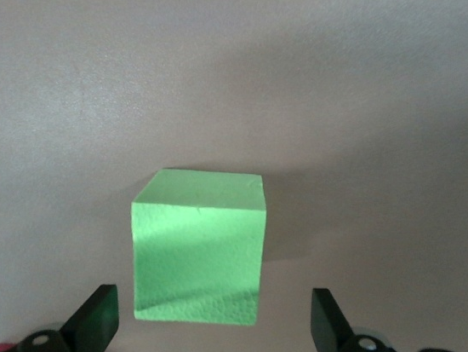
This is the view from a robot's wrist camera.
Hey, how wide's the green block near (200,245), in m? about 0.059 metres
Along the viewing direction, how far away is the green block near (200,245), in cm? about 14.8 centimetres
